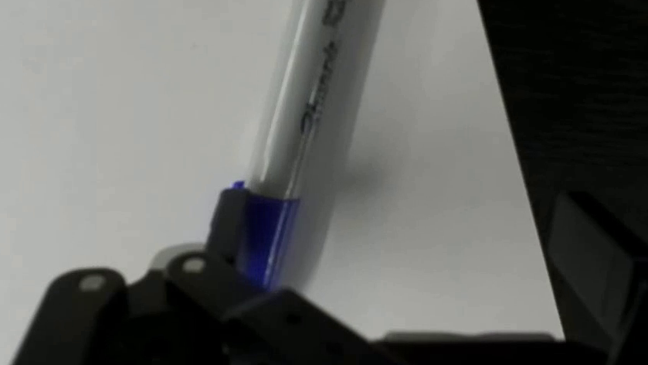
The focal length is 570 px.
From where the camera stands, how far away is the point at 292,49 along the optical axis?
0.160 metres

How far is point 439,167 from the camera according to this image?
19.4cm

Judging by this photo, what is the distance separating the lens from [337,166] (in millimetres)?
185

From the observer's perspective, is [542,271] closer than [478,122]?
No

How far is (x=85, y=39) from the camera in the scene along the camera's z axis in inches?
6.15

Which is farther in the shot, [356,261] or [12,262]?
[356,261]

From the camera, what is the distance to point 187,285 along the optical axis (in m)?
0.108

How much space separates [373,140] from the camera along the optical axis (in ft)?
0.609

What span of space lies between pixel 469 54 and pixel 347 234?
0.236 feet

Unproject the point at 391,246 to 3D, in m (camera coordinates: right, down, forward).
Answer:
(0.023, 0.022, 0.198)

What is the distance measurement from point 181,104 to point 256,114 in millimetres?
23

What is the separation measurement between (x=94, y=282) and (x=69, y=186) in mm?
73

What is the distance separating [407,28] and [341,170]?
50mm

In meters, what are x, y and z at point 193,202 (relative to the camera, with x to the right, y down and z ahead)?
(-0.041, 0.006, 0.177)

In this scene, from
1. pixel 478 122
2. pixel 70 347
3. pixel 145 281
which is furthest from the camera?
pixel 478 122

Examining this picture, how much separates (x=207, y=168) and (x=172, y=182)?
1.1 centimetres

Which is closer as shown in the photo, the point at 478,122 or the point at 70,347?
the point at 70,347

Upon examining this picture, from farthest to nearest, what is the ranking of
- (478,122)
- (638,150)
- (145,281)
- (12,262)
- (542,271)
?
(638,150) → (542,271) → (478,122) → (12,262) → (145,281)

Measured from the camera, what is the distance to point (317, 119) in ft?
0.549

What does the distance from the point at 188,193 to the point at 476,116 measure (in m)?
0.098

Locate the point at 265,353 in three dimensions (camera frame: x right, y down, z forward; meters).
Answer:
(-0.009, 0.026, 0.088)

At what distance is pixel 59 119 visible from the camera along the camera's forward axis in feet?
0.527

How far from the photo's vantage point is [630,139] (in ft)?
3.340
